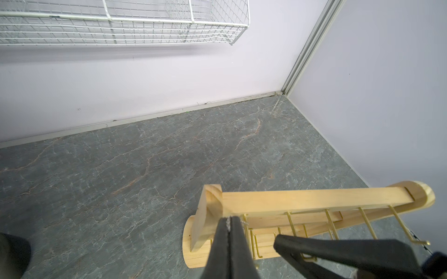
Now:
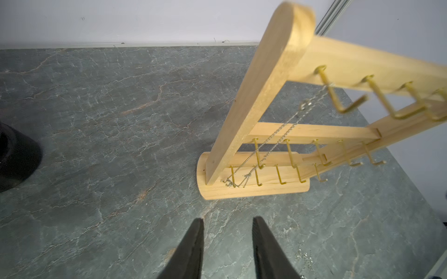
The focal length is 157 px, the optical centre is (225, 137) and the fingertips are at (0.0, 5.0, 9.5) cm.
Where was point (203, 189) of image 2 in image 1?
[187, 257]
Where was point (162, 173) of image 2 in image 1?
[150, 253]
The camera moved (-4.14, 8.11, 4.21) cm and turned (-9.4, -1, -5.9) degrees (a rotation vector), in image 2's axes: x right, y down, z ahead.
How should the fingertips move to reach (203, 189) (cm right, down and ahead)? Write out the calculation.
Match in image 1: (187, 257)
Lens distortion: small, but non-square pixels can throw off triangulation
Depth ≈ 29.0 cm
Right of the camera ≈ -4.1 cm
Down from the camera ≈ 9.0 cm
From the fingertips = (right, down, depth) − fingertips = (-4.1, 9.0, 29.0) − (0.0, 5.0, 9.5) = (-4.1, 4.0, 19.5) cm
Between the fingers? no
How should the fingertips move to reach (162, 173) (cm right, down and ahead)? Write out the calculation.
Match in image 1: (150, 253)
Lens distortion: small, but non-square pixels can throw off triangulation
Depth ≈ 29.7 cm
Right of the camera ≈ -11.9 cm
Down from the camera ≈ 6.4 cm
From the fingertips = (right, down, depth) − fingertips = (-11.9, 6.4, 29.7) − (0.0, 5.0, 9.5) = (-11.9, 1.4, 20.2) cm
Between the fingers? no
